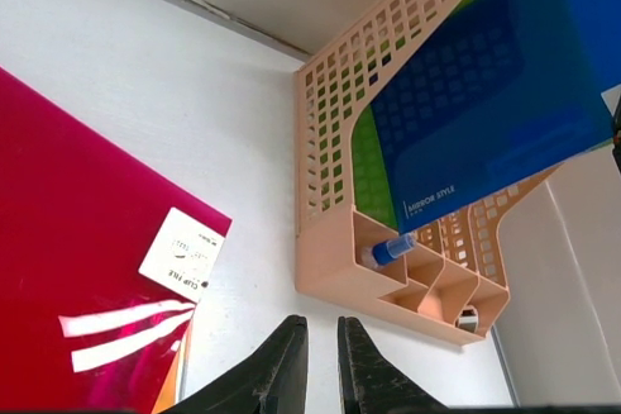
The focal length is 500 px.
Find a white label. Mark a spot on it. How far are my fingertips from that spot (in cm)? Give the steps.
Where the fingertips would meet: pixel (321, 324), depth ≈ 14.9 cm
White label: pixel (178, 262), depth ≈ 39.9 cm
Forward = object depth − fingertip depth = 39.9 − 14.9 = 25.0 cm
Right of the fingertips ≈ -12.5 cm
Down from the fingertips ≈ -2.3 cm
Straight-line distance = √(forward² + right² + down²) = √(25.0² + (-12.5)² + (-2.3)²) = 28.0 cm
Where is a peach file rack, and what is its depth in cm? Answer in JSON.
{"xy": [452, 275], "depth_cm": 64.8}
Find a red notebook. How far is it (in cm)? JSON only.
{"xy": [75, 257], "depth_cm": 34.8}
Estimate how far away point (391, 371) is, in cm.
9.8
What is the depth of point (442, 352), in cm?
69.3
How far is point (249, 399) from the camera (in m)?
0.083
